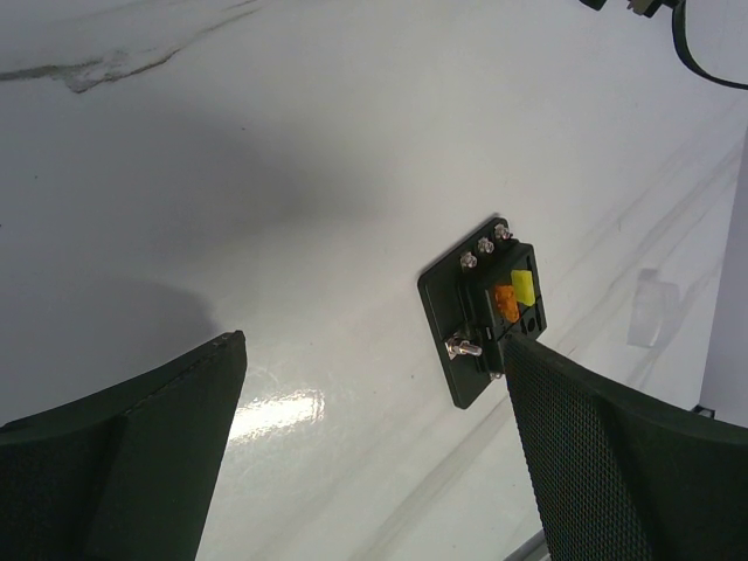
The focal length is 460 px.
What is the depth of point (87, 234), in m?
0.128
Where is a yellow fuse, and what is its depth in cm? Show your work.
Pixel: (523, 283)
Endpoints: (521, 270), (526, 305)
Size in pixels = √((526 - 521)² + (305 - 270)²) = 35 px
Real size ≈ 1.8 cm
Distance = focal length × real size / size in pixels = 460 × 1.8 / 35 = 23.7 cm
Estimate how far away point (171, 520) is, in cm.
9.8
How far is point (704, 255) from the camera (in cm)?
52.9
